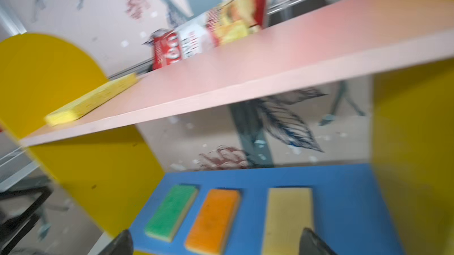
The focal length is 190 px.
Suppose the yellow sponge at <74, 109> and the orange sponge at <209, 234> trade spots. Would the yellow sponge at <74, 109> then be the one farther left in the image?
No

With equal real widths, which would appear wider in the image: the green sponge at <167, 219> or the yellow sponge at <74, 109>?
The yellow sponge

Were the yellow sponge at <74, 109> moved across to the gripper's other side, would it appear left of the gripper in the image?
No

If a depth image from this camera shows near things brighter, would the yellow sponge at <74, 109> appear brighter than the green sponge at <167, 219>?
Yes

